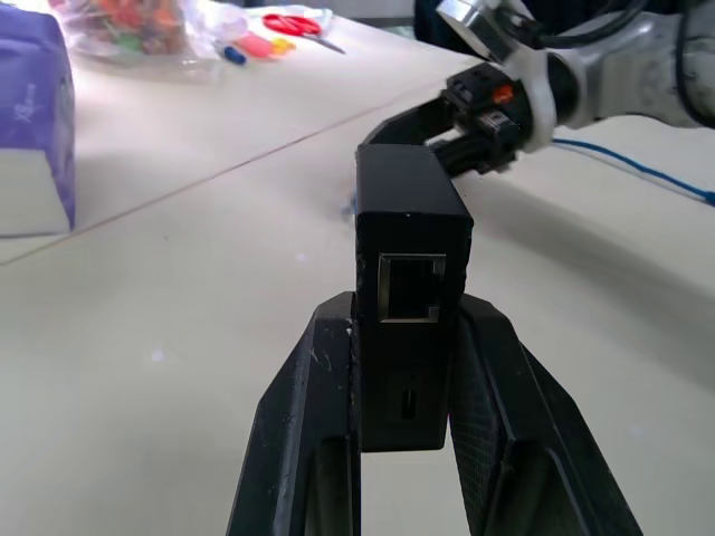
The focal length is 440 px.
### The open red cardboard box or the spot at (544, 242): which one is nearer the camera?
open red cardboard box not found

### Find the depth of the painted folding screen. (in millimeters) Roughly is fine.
not in view

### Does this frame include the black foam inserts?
nope

